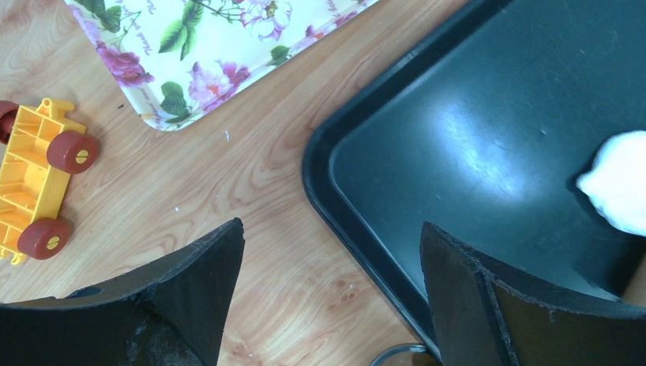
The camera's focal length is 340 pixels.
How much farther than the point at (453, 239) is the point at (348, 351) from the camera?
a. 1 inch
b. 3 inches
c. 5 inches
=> c
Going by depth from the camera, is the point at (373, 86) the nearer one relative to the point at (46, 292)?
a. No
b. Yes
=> b
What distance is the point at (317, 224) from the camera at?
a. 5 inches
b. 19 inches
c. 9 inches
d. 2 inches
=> c
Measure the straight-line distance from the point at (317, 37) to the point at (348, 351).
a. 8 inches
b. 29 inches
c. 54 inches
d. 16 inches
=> a
